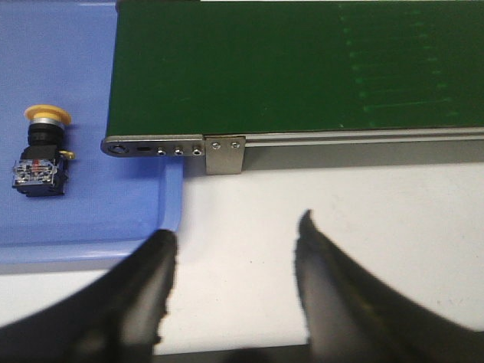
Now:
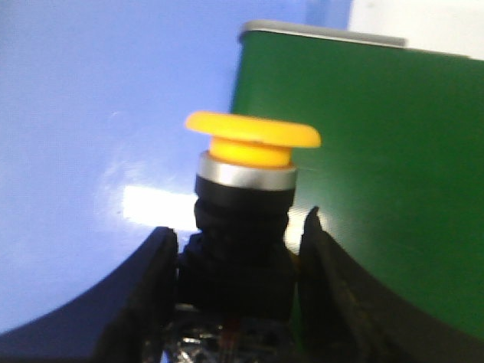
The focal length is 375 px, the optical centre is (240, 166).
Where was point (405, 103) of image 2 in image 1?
[200, 21]
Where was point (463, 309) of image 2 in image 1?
[241, 100]
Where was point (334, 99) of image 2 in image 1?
[164, 23]
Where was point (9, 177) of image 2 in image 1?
out of view
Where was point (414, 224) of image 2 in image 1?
[212, 69]
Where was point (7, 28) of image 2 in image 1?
out of view
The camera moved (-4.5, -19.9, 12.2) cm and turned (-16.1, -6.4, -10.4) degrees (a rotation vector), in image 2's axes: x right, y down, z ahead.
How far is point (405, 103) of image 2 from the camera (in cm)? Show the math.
Match in image 1: (200, 21)
Lens distortion: small
Corrected for the turn = (200, 21) rotated by (16.1, 6.4, 10.4) degrees = (281, -120)
Parallax in y = -120 − 103 = -223 px
Pixels from centre = -120 − 166 = -286 px
Depth = (focal length × move down − pixels from centre × move ahead) ÷ parallax = (375 × (-19.9) − (-286) × 12.2) ÷ (-223) = (-7462.5 − (-3489.2)) ÷ (-223) = -3973.3 ÷ (-223) = 17.8 cm
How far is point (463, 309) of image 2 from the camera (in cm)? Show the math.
Match in image 1: (241, 100)
Lens distortion: small
Corrected for the turn = (241, 100) rotated by (16.1, 6.4, 10.4) degrees = (309, -13)
Parallax in y = -13 − 309 = -322 px
Pixels from centre = -13 − 166 = -179 px
Depth = (focal length × move down − pixels from centre × move ahead) ÷ parallax = (375 × (-19.9) − (-179) × 12.2) ÷ (-322) = (-7462.5 − (-2183.8)) ÷ (-322) = -5278.7 ÷ (-322) = 16.4 cm
